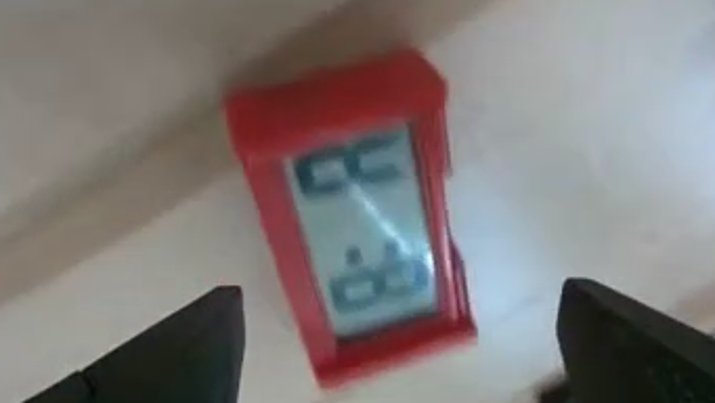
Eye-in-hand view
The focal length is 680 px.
Seen from the wrist camera, the red digital clock located at (x=340, y=131) is offset from the fingertips by 1.1 centimeters to the left.
For the fingertips to be even with the red digital clock located at (x=340, y=131), the arm must advance 1.2 centimeters.
